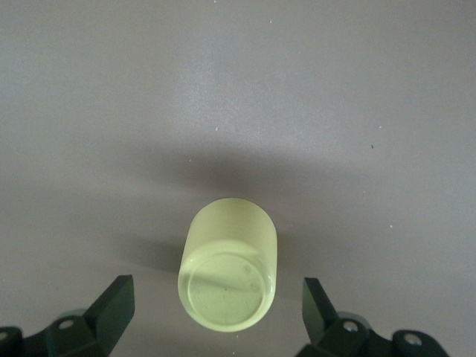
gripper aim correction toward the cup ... Right by 0.5 centimetres, up by 1.3 centimetres.
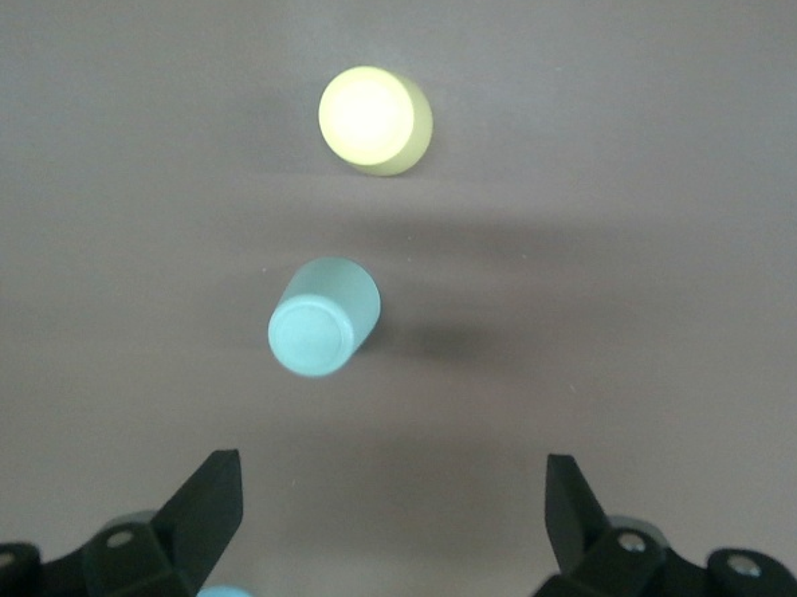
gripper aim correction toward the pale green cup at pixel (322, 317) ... Left by 5.8 centimetres, up by 1.4 centimetres.
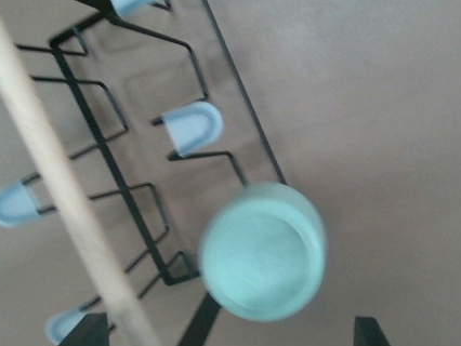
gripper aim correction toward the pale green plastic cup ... Right by 1.1 centimetres, up by 1.7 centimetres.
